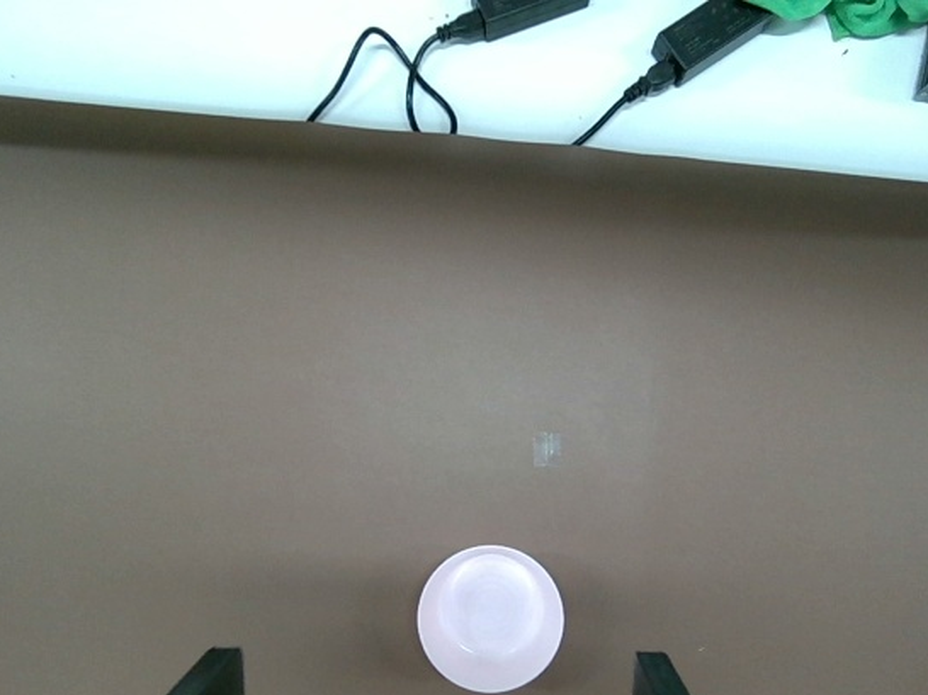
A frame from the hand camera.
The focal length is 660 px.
Tell me the width of the white bowl located at (490, 612) in the real world. (in centimetres)
Answer:
About 12.3 cm.
